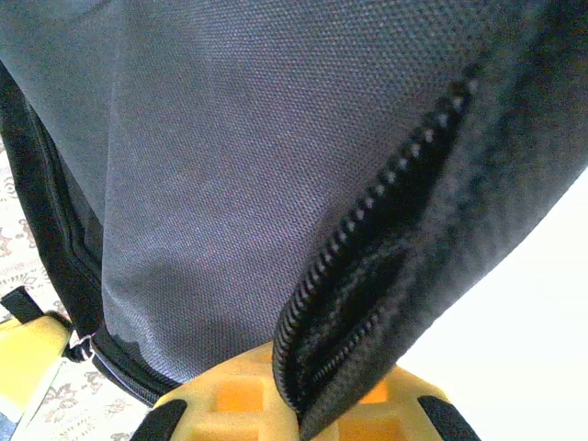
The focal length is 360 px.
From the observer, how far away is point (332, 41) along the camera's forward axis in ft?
0.267

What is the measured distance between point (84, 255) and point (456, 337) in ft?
0.644

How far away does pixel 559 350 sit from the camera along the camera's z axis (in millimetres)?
129

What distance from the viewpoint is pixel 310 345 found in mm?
69

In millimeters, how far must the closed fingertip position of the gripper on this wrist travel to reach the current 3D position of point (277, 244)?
31

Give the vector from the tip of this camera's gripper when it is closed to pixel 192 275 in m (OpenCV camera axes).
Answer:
(-0.037, -0.017, 0.030)

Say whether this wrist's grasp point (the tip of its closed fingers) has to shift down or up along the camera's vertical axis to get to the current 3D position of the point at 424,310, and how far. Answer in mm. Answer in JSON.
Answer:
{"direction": "up", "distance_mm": 21}

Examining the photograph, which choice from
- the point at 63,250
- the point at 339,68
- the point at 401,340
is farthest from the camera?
the point at 63,250

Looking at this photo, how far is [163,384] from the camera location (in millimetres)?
140

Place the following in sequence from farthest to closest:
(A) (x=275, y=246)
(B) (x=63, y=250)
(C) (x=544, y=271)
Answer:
(B) (x=63, y=250) → (C) (x=544, y=271) → (A) (x=275, y=246)

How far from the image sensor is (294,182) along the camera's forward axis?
96mm

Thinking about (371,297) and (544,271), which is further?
(544,271)

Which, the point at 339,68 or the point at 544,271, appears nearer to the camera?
the point at 339,68

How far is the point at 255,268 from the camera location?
109 mm

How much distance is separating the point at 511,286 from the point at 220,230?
4.30 inches

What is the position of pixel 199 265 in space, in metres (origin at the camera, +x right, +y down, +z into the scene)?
(-0.033, 0.015, 0.121)

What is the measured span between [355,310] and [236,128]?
64 mm

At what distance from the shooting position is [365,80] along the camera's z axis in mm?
79

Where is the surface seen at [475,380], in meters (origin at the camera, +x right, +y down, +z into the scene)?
(0.080, 0.072, 0.159)

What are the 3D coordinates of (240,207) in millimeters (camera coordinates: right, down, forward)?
(-17, -4, 109)

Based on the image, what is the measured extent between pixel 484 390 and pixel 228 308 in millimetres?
122

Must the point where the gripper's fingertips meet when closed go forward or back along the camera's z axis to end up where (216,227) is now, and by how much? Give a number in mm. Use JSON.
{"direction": "forward", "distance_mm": 22}

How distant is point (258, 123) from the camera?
99mm

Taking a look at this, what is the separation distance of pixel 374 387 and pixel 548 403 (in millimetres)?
123

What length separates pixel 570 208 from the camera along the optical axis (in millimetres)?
112

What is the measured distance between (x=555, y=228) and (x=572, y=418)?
76 millimetres
